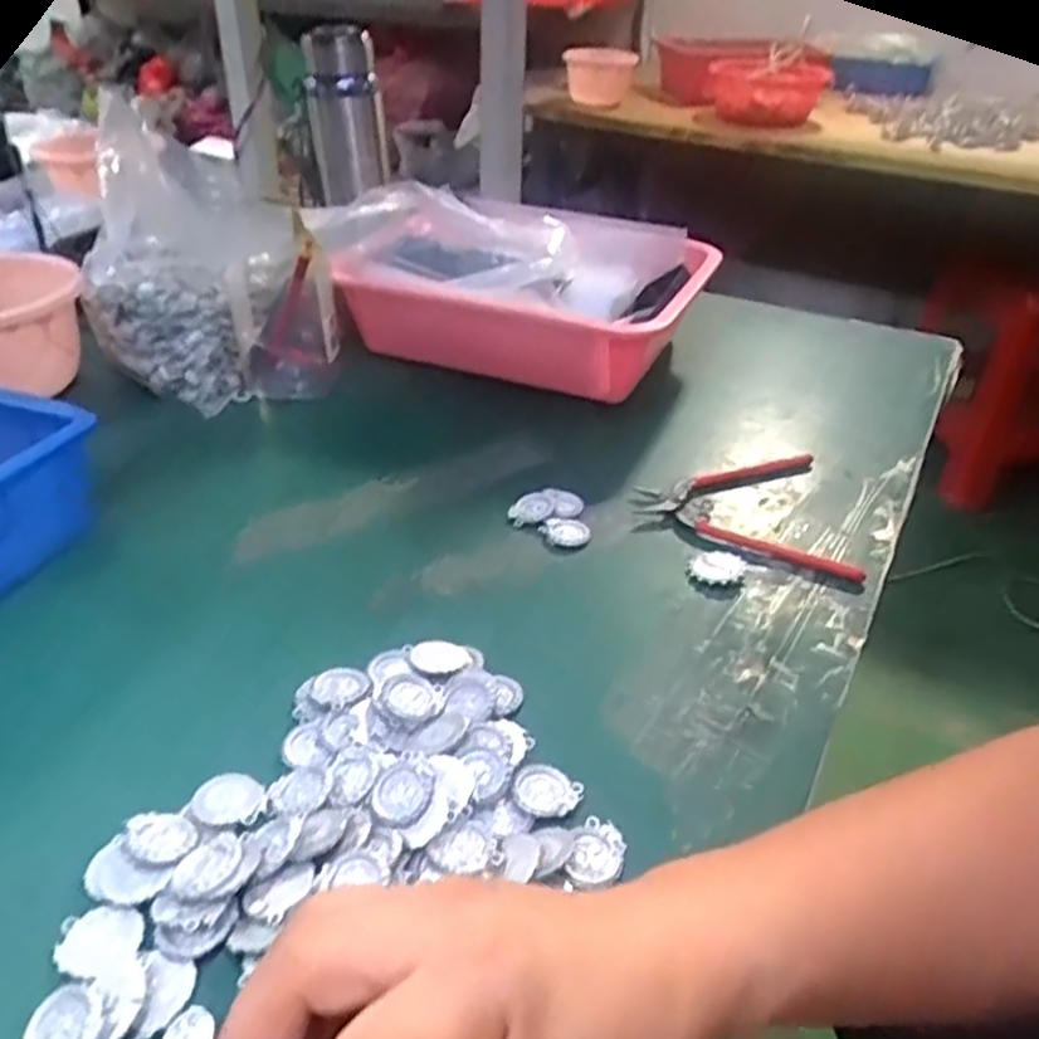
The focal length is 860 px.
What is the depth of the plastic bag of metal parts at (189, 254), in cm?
68.4
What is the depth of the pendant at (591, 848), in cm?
36.1
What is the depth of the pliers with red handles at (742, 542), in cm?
58.3
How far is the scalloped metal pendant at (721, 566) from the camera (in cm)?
52.1
